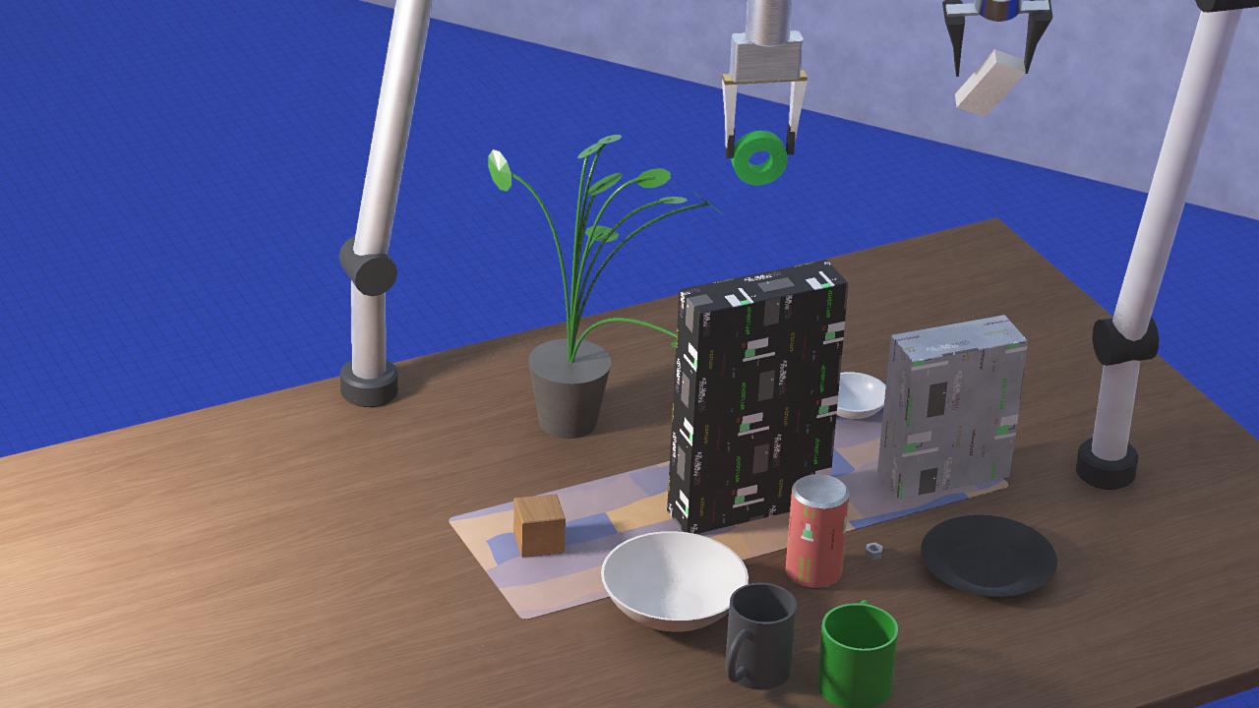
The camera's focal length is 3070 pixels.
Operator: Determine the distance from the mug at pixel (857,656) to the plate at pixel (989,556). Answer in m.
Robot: 0.34 m
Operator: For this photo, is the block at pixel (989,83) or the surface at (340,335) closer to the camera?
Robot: The block at pixel (989,83)
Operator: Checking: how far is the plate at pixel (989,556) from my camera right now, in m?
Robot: 3.63 m
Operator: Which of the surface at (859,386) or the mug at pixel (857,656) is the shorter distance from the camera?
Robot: The mug at pixel (857,656)
